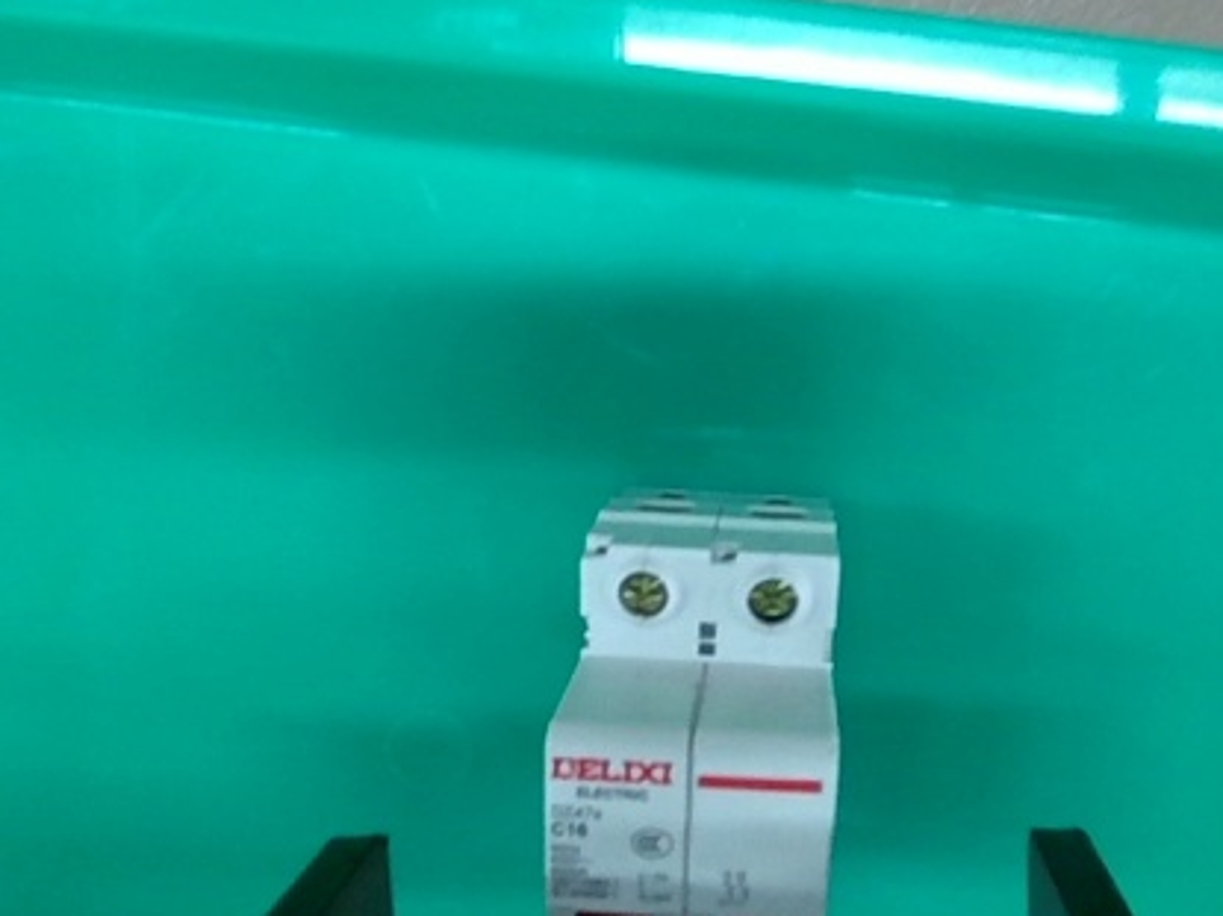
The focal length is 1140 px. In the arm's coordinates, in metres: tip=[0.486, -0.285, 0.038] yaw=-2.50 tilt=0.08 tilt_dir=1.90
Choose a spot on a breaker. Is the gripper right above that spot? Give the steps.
Breaker: at (696, 796)
Where the gripper would land: (710, 858)
Error right in the picture ≈ 0.000 m
Error up in the picture ≈ 0.019 m
Picture right, in the arm's axes = (cos(yaw), sin(yaw)) = (cos(-2.50), sin(-2.50)) = (-0.801, -0.598)
Picture up, in the arm's axes = (-sin(yaw), cos(yaw)) = (0.598, -0.801)
Move = error right * picture right + error up * picture up = 0.000 * (-0.801, -0.598) + 0.019 * (0.598, -0.801) = (0.011, -0.015) m
New position = tip + move = (0.486, -0.285) + (0.011, -0.015) = (0.497, -0.300) m
Length of the move = sqrt(0.011^2 + (-0.015)^2) = 0.019 m
Lined up (within 0.02 m)? 0.019 < 0.02, so yes
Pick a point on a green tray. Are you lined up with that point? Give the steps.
Green tray: at (193, 472)
Where the gripper would land: (710, 858)
Error right in the picture ≈ -0.093 m
Error up in the picture ≈ 0.048 m
Picture right, in the arm's axes = (cos(yaw), sin(yaw)) = (cos(-2.50), sin(-2.50)) = (-0.801, -0.598)
Picture up, in the arm's axes = (-sin(yaw), cos(yaw)) = (0.598, -0.801)
Move = error right * picture right + error up * picture up = -0.093 * (-0.801, -0.598) + 0.048 * (0.598, -0.801) = (0.103, 0.017) m
New position = tip + move = (0.486, -0.285) + (0.103, 0.017) = (0.589, -0.268) m
Length of the move = sqrt(0.103^2 + 0.017^2) = 0.104 m
Lined up (within 0.02 m)? 0.104 >= 0.02, so no
